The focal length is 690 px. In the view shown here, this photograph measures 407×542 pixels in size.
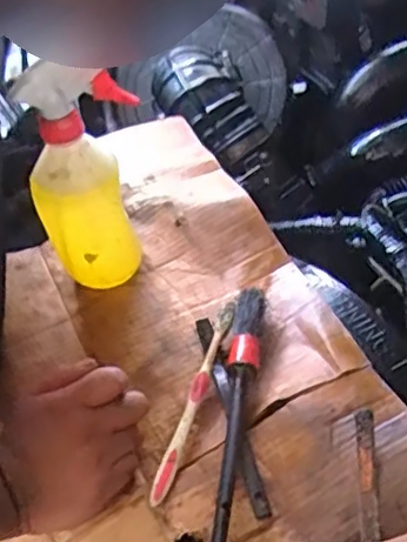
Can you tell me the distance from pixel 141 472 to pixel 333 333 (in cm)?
19.0

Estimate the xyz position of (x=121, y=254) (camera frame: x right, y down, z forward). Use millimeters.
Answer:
(-70, -14, 598)

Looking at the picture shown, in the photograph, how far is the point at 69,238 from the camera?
584 mm

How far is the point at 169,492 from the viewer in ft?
1.60

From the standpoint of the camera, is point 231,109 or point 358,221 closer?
point 358,221

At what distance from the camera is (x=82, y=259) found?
0.60m

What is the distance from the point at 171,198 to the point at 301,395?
254 millimetres

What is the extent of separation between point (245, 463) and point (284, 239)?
11.01 inches

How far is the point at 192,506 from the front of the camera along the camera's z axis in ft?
1.57

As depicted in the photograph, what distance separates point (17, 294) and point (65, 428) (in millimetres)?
191

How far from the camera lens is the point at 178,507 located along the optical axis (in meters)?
0.48

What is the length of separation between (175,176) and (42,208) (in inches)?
7.20

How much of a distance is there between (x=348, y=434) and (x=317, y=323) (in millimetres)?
120

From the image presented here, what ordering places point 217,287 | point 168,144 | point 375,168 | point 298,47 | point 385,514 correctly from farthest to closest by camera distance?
point 298,47, point 375,168, point 168,144, point 217,287, point 385,514

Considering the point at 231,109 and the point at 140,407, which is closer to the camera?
the point at 140,407

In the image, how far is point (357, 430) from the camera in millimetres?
476

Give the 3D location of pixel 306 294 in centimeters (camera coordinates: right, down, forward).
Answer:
(9.1, 2.1, 60.2)

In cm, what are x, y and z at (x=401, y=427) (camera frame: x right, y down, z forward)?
(14.3, 11.3, 48.5)

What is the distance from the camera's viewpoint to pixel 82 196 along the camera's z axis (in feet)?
1.81

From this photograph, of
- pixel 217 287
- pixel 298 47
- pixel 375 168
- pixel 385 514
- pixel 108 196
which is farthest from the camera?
pixel 298 47

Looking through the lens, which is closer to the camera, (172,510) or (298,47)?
(172,510)

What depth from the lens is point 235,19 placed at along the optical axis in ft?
3.07

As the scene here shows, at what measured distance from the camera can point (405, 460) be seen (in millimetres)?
464
